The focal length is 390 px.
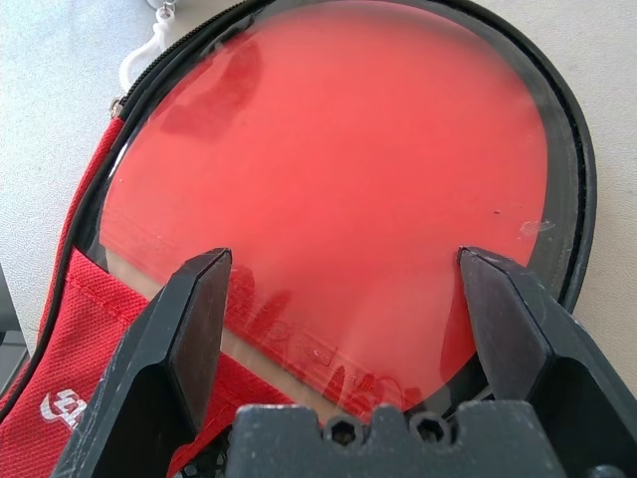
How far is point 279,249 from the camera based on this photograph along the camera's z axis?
0.450ft

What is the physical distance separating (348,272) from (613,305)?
94mm

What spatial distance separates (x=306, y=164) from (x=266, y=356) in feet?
0.227

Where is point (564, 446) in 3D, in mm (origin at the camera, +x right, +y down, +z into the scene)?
(49, 40, 75)

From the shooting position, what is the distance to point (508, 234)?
13.3 centimetres

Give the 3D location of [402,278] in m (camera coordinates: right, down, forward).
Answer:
(0.030, 0.013, 0.131)

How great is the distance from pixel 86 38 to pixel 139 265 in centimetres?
13.5

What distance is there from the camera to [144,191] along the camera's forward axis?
0.148 meters

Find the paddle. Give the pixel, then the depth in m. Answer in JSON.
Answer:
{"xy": [339, 189], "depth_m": 0.142}

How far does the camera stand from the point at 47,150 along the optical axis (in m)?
0.176

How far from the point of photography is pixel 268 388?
12.1 cm

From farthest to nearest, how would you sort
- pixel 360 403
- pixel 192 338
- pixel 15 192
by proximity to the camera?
pixel 15 192
pixel 360 403
pixel 192 338

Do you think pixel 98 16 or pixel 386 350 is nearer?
pixel 386 350

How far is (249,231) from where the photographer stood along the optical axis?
0.140 metres

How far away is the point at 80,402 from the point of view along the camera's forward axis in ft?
0.398

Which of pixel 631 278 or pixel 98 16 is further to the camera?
pixel 98 16

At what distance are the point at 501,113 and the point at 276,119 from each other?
0.086 m

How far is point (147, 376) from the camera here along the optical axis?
7.3 centimetres
